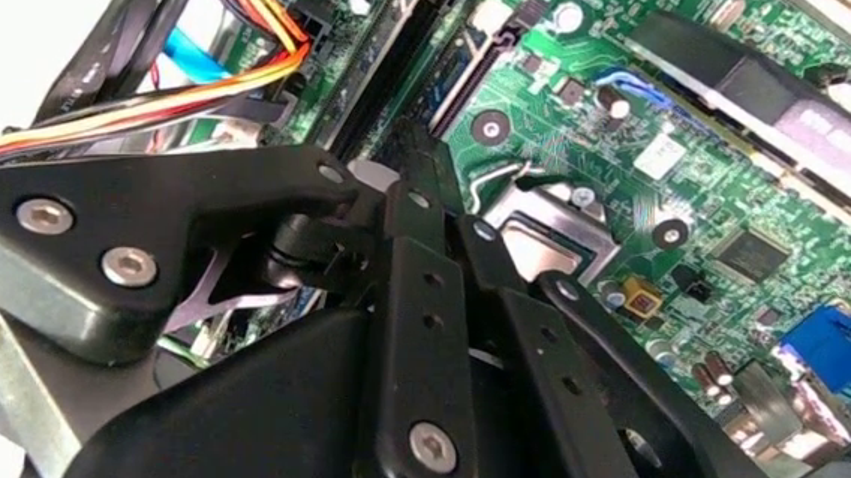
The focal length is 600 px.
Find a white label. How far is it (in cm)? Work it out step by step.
Position in the image: (662, 153)
Edge pixels: (646, 174), (674, 141)
Span in the image = √((674 − 646)² + (174 − 141)²) = 43 px
Real span ≈ 1.3 cm
Distance from the camera = focal length × real span ÷ span in the image = 600 × 1.3 ÷ 43 = 18.1 cm
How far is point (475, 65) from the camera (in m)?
0.153
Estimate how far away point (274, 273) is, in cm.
11.3
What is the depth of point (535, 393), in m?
0.084
